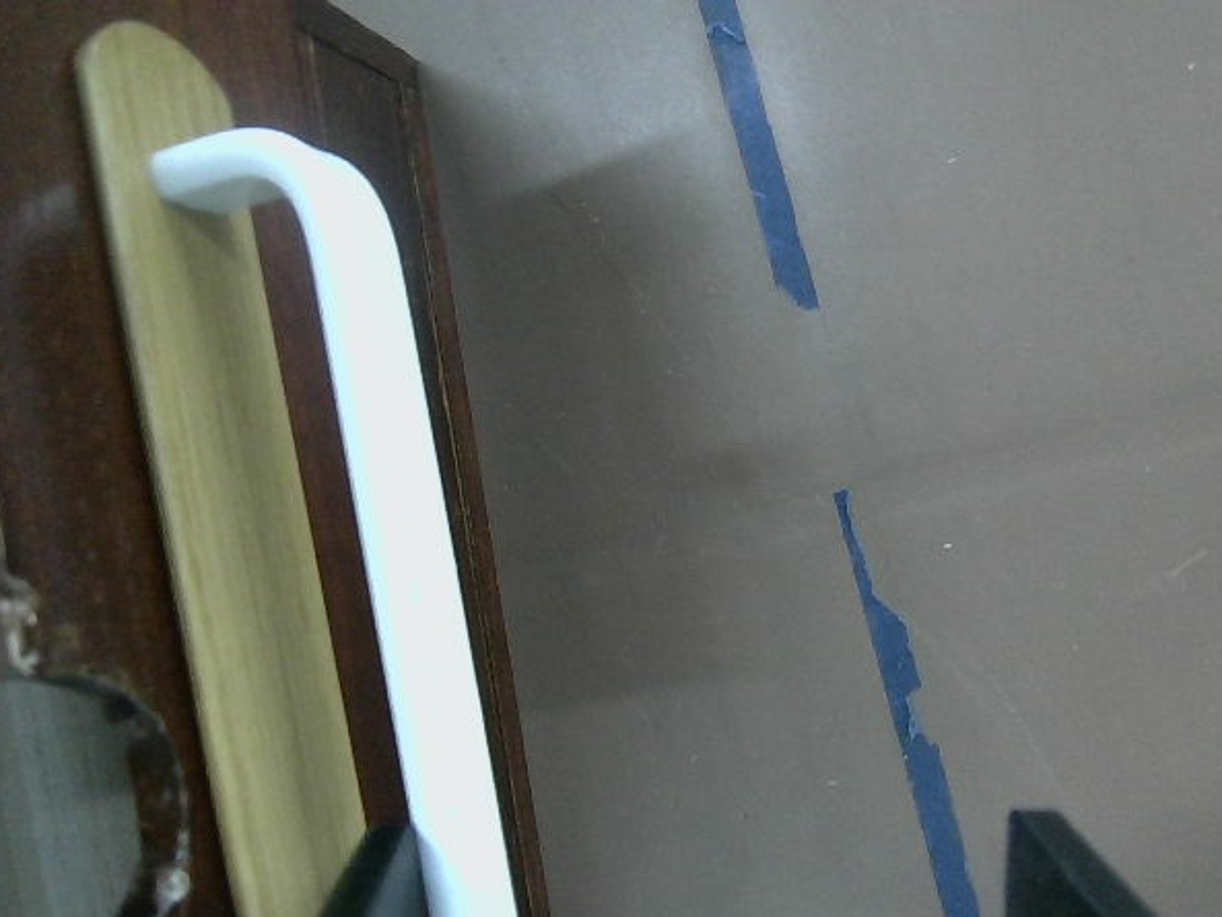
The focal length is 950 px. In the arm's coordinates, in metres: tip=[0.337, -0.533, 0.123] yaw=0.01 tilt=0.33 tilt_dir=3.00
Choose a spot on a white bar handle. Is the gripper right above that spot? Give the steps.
White bar handle: pixel (233, 170)
Spot straight below the gripper: (819, 676)
Error right in the image ≈ -0.065 m
Error up in the image ≈ 0.111 m
Image right, in the arm's axes = (cos(yaw), sin(yaw)) = (cos(0.01), sin(0.01)) = (1.000, 0.010)
Image up, in the arm's axes = (-sin(yaw), cos(yaw)) = (-0.010, 1.000)
Move = error right × image right + error up × image up = -0.065 × (1.000, 0.010) + 0.111 × (-0.010, 1.000) = (-0.066, 0.110) m
Goal = tip + move = (0.337, -0.533) + (-0.066, 0.110) = (0.271, -0.423) m
Length of the move = √((-0.066)² + 0.110²) = 0.128 m
Lined up (within 0.02 m)? 0.128 ≥ 0.02, so no
